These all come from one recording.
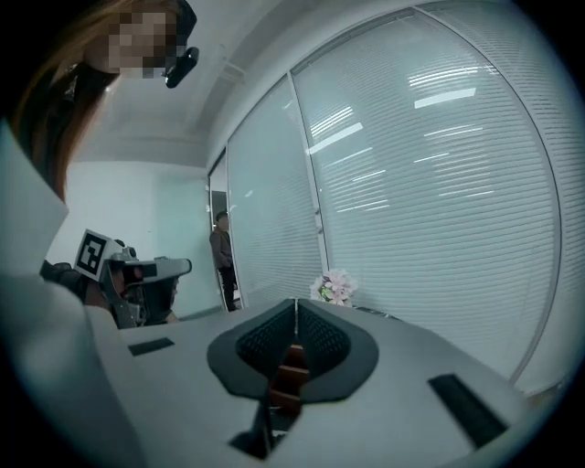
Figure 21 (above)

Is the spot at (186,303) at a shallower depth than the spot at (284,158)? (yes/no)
no

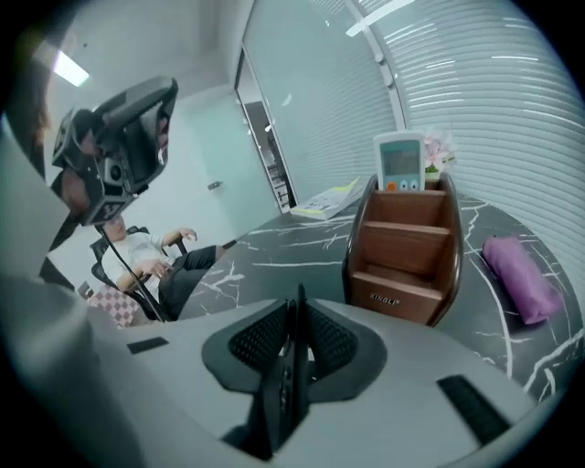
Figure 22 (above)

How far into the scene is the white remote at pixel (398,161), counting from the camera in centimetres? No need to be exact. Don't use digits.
thirteen centimetres

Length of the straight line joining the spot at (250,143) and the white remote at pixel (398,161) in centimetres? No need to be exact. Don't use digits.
two hundred twenty-seven centimetres

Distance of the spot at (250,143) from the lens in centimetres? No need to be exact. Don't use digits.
one hundred eighty-four centimetres

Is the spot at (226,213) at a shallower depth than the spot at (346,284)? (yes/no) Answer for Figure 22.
no

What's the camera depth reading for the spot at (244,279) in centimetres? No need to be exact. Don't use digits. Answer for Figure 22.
twenty-six centimetres

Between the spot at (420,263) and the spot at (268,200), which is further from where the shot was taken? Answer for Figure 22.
the spot at (268,200)

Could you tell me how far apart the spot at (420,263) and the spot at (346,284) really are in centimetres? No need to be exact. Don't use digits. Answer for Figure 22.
nine centimetres

